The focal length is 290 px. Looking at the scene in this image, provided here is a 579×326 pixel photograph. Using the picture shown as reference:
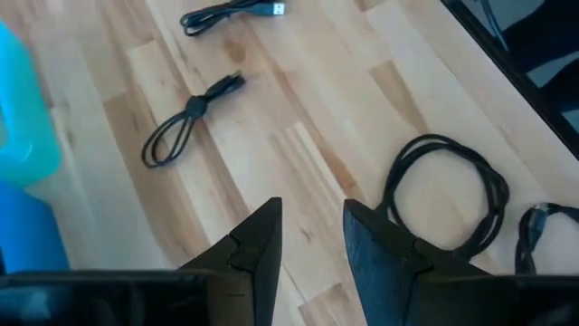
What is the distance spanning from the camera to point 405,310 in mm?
64

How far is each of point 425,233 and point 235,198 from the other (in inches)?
7.21

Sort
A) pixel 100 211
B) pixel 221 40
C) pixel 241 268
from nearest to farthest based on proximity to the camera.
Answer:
pixel 241 268 < pixel 100 211 < pixel 221 40

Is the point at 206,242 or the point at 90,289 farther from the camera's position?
the point at 206,242

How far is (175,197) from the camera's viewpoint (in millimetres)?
281

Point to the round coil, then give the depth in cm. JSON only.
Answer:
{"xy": [448, 194], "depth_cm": 28.6}

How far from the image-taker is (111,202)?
279mm

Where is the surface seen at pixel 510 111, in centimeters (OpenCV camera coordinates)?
(23.8, -5.9, 31.4)

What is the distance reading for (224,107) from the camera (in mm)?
311

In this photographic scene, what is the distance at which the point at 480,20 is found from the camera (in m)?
0.345

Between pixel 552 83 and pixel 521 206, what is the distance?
0.496ft

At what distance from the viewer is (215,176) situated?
0.289 metres

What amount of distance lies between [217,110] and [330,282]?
0.203 m

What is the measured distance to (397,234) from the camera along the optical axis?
0.250ft

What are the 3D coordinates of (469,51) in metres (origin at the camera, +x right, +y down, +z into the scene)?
(0.206, -0.133, 0.337)

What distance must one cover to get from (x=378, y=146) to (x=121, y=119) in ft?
0.881

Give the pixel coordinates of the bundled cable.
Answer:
[191, 119]

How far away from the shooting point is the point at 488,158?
0.298 meters
